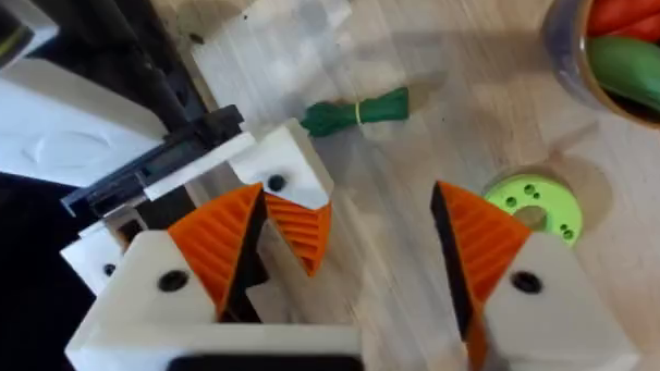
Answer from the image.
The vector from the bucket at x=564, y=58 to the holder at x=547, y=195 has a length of 128 mm.
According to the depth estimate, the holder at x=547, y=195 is 354 mm from the camera.
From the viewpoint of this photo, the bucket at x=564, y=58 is 279 mm away.
